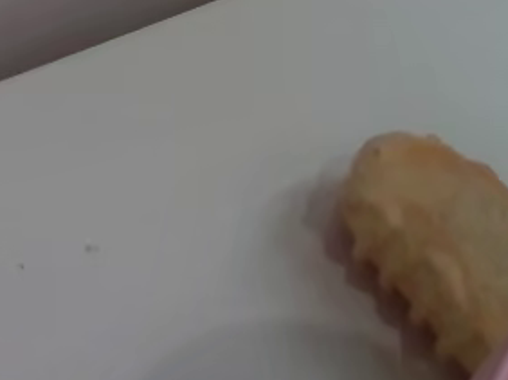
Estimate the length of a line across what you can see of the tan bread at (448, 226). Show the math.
Physical size ≈ 5.2 cm
Endpoints: (390, 288), (497, 177)
Apparent size = √((497 − 390)² + (288 − 177)²) = 154 px
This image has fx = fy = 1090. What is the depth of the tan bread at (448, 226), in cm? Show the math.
Distance = focal length × physical size ÷ apparent size = 1090 × 5.2 ÷ 154 = 36.8 cm
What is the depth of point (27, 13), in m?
0.440
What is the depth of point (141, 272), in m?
0.371
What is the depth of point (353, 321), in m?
0.371
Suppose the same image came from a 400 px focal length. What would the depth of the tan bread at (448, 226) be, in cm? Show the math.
Distance = focal length × physical size ÷ apparent size = 400 × 5.2 ÷ 154 = 13.5 cm
